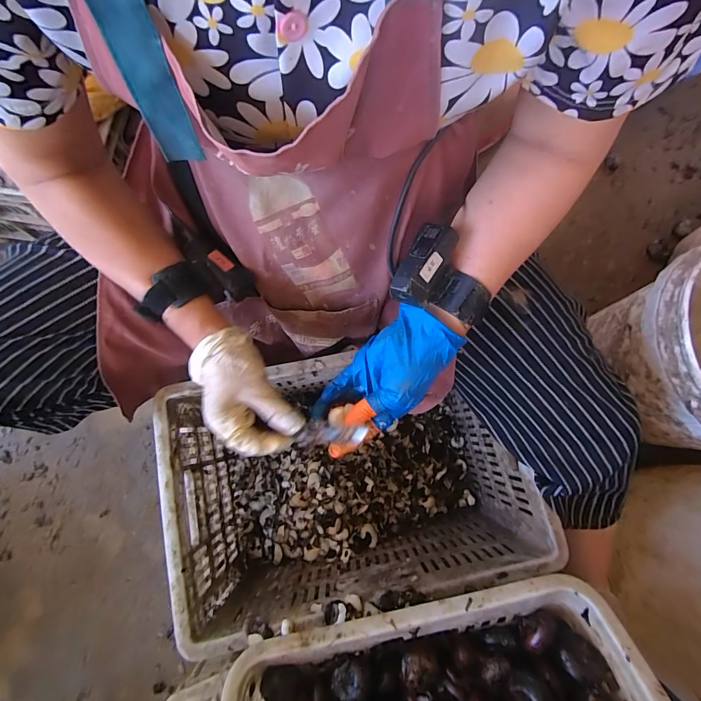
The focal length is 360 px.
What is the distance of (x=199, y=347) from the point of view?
32.8 cm

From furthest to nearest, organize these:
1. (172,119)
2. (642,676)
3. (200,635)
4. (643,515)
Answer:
(643,515) → (200,635) → (642,676) → (172,119)

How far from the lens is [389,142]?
0.239m

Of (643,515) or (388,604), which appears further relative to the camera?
(643,515)

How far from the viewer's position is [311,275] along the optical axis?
37.5cm

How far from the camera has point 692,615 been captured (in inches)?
17.13

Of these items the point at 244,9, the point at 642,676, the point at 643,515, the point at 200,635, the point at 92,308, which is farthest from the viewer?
the point at 643,515

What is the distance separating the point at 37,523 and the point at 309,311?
0.719 metres

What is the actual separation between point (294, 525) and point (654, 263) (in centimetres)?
95.2

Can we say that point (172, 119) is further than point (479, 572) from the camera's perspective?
No

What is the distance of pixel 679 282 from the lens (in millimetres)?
475

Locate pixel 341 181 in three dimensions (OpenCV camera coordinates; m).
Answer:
(-0.008, -0.137, 0.296)

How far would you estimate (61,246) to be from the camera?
0.368 meters

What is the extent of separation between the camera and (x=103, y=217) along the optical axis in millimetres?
295

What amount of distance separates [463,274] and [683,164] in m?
1.026

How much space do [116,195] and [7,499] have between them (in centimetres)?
73.6

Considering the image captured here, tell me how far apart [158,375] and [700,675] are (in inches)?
29.70

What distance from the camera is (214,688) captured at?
0.369m

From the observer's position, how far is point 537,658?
33.7 cm

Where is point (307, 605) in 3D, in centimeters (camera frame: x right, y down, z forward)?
(-5.2, 30.9, 44.1)

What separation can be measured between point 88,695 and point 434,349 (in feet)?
2.832

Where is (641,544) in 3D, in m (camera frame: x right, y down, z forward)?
(0.429, 0.285, 0.536)

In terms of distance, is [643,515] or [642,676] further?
[643,515]
